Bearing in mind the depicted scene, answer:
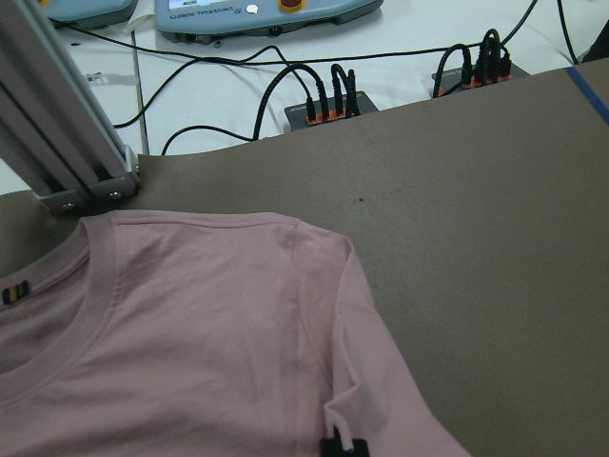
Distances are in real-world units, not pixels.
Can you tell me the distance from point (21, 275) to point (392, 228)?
25.8 centimetres

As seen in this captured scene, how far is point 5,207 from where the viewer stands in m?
0.328

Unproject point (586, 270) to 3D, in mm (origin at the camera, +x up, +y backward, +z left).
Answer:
(-29, -290, -186)

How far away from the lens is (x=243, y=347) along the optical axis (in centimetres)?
27.3

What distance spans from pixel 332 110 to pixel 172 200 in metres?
0.217

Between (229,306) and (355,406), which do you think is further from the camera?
(229,306)

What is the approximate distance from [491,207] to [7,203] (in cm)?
35.8

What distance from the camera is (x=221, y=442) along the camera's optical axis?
248 mm

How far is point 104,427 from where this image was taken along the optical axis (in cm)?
25.2

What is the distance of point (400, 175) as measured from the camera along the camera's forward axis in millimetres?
334

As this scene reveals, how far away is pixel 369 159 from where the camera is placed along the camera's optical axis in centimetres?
34.2

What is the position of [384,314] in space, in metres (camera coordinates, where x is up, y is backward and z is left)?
(-0.056, -0.281, -0.051)

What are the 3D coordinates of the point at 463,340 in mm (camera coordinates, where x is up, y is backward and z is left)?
(-70, -271, -97)

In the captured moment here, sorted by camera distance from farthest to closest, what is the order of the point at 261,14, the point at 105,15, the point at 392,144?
the point at 105,15 > the point at 261,14 > the point at 392,144

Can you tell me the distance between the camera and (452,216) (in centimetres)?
31.5

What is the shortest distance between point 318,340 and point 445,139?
0.190 metres

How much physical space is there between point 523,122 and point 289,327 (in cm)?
25.0

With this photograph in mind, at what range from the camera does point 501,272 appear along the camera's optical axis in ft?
0.959

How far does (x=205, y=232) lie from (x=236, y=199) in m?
0.035

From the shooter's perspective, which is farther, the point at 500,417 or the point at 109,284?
the point at 109,284

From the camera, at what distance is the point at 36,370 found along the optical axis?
26.9cm

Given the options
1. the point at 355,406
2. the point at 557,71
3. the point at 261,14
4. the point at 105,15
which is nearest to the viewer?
the point at 355,406

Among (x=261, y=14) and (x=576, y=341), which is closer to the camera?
(x=576, y=341)
